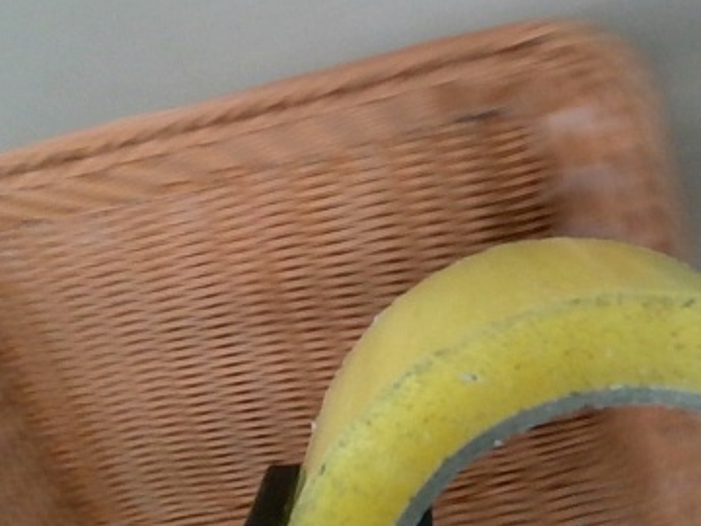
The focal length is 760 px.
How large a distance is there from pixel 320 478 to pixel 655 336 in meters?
0.06

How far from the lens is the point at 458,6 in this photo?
291 millimetres

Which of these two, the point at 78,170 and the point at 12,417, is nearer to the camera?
the point at 78,170

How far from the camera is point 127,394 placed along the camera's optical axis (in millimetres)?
379

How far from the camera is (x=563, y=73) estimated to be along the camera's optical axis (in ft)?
0.76

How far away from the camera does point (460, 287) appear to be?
5.35 inches

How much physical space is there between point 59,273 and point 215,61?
4.95 inches

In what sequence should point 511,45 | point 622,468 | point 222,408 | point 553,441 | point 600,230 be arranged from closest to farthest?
point 511,45 < point 600,230 < point 622,468 < point 553,441 < point 222,408

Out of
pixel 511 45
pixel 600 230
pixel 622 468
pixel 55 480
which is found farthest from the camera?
pixel 55 480

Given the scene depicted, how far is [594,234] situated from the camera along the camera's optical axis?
0.27 meters

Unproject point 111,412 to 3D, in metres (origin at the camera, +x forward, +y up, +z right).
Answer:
(0.385, -0.073, -0.118)

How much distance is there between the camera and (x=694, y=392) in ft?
0.36

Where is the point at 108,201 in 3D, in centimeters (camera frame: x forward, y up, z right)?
(33.1, 2.7, -10.4)

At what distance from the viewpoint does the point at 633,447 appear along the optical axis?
311mm

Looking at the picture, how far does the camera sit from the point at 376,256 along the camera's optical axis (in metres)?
0.33

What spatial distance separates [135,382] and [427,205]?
17.0 centimetres

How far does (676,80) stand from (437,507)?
0.719 ft

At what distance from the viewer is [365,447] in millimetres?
116

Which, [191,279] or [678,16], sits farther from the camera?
[191,279]

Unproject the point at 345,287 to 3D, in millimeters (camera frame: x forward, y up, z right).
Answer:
(338, -10, -2)

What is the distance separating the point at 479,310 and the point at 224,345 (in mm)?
255

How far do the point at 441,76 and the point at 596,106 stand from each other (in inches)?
2.00
